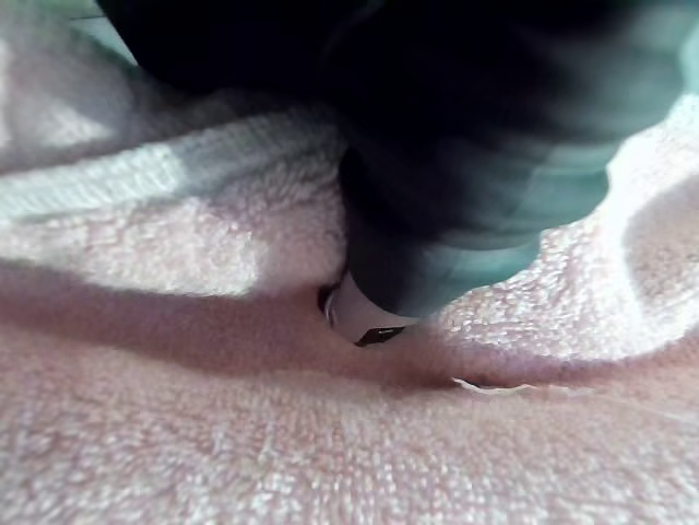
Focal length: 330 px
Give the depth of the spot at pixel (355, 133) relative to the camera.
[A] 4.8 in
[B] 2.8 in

[B] 2.8 in

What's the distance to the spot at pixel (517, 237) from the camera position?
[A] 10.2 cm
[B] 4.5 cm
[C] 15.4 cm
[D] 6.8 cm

[D] 6.8 cm

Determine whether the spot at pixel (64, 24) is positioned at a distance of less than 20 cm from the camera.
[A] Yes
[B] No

[A] Yes

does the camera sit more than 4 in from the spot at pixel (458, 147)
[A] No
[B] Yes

[A] No

